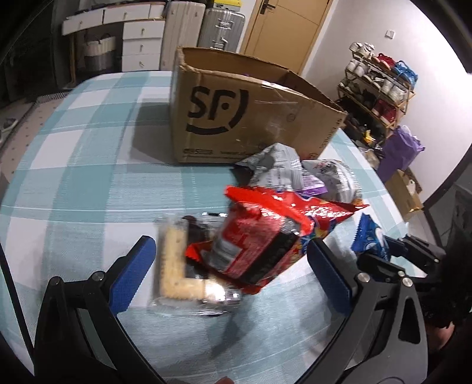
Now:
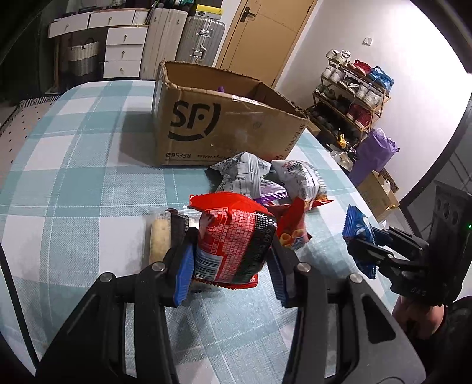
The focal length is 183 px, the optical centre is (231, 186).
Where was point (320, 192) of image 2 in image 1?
[356, 197]
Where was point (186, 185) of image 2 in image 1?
[207, 187]
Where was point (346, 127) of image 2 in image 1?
[372, 123]
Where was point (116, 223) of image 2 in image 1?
[124, 231]
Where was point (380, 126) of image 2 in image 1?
[405, 123]
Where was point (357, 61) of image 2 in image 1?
[381, 55]
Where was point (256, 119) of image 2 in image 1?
[290, 111]
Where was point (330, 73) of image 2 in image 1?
[354, 66]
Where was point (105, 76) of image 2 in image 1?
[123, 70]
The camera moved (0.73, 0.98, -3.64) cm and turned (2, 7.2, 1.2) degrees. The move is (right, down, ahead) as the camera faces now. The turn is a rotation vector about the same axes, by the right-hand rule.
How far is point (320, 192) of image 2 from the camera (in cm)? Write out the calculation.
In image 1: (356, 197)
Lens distortion: too large to triangulate
Depth ≈ 28.0 cm
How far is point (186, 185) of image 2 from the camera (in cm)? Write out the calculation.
In image 1: (207, 187)
Lens distortion: small
Corrected for the turn = (207, 187) rotated by (-2, -7.2, -1.2) degrees = (183, 194)
Shift in y = 194 - 185 = 9 px, too small to triangulate
Depth ≈ 24.6 cm
